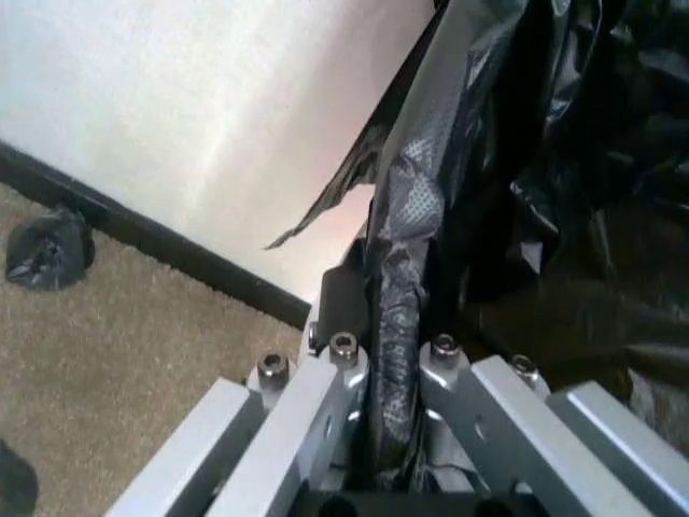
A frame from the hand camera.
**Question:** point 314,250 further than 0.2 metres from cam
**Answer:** yes

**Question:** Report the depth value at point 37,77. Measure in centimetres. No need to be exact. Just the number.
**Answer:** 29

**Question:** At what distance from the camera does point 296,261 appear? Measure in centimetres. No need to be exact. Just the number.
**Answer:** 46

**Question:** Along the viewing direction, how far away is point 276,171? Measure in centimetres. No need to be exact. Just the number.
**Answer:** 36

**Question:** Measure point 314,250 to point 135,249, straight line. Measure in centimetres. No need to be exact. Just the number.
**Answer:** 22

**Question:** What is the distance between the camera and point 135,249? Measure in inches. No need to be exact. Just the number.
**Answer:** 17

